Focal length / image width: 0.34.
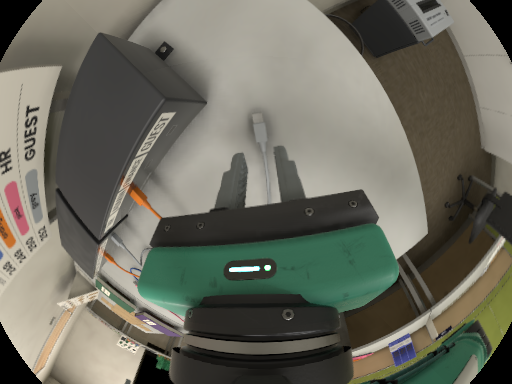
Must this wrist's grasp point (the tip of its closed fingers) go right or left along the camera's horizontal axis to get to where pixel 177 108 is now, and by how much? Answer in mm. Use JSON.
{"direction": "left", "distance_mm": 75}

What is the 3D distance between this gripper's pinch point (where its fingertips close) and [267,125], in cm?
6.4

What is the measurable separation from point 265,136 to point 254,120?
0.076 ft

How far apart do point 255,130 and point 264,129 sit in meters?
0.011

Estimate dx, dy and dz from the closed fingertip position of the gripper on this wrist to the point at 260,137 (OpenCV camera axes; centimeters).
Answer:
(0.1, -3.2, 3.5)

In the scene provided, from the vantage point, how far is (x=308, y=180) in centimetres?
22.8

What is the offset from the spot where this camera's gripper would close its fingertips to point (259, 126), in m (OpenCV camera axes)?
(0.000, -0.044, 0.029)

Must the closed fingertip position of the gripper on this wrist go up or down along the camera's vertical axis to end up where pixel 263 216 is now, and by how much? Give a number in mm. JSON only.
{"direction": "down", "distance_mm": 43}

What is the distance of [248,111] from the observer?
19.5 centimetres

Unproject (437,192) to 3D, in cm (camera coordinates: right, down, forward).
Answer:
(165.5, 0.5, 95.1)

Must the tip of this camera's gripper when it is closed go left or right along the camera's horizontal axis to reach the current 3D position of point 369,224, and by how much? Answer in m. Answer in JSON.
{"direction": "right", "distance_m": 0.042}

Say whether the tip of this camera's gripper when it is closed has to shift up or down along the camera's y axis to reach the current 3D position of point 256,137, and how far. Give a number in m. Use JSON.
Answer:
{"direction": "up", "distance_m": 0.032}

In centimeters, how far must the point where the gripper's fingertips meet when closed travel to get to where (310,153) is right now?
8.5

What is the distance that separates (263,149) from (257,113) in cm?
4.4

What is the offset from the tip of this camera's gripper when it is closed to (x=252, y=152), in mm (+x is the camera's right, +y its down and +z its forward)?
(-9, -19, 56)

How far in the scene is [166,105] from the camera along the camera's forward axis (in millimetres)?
111

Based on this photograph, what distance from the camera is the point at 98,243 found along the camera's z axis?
197 mm

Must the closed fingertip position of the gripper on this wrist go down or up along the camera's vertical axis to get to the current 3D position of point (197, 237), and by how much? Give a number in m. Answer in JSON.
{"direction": "down", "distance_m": 0.053}

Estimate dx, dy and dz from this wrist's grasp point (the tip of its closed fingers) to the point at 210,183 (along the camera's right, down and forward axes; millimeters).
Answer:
(-69, 20, 79)

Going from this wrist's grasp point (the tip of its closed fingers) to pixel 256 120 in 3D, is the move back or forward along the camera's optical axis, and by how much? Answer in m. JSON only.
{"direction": "forward", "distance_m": 0.028}
